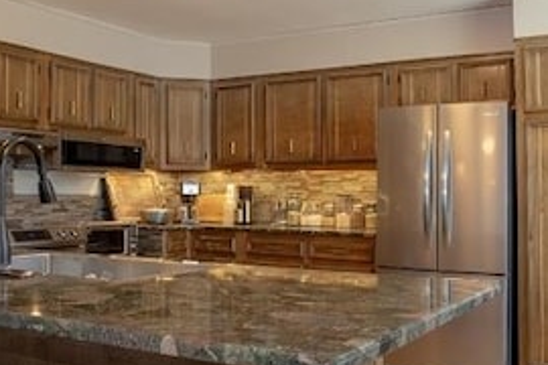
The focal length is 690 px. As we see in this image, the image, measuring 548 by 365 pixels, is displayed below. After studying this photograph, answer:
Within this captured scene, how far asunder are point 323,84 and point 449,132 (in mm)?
1349

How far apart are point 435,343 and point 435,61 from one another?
2.01m

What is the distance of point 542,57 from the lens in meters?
4.38

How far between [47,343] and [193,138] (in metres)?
4.39

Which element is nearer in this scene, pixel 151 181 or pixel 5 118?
pixel 5 118

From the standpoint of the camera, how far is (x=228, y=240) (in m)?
5.49

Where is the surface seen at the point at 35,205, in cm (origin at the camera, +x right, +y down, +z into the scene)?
(-176, 19, 523)

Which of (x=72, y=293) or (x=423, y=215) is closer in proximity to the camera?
(x=72, y=293)

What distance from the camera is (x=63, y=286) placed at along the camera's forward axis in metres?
1.76

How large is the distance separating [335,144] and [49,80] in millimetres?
2118

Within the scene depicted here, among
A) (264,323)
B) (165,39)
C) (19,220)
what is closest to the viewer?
(264,323)

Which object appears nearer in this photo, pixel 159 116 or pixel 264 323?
pixel 264 323

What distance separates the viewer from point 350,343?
1.07 m

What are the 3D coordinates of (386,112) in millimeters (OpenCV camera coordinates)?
(770, -462, 4798)

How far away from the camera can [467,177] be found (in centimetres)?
444

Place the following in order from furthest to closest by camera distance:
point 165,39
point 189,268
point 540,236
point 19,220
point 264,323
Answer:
point 165,39 → point 19,220 → point 540,236 → point 189,268 → point 264,323

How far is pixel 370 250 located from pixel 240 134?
1.65m

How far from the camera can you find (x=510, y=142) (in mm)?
4503

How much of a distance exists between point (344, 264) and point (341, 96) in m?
1.33

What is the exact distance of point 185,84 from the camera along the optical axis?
6.06 meters

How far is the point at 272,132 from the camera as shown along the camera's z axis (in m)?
5.75

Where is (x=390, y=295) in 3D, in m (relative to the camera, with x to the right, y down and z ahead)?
(0.28, 0.27, 1.60)

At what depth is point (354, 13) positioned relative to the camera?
5.16 m
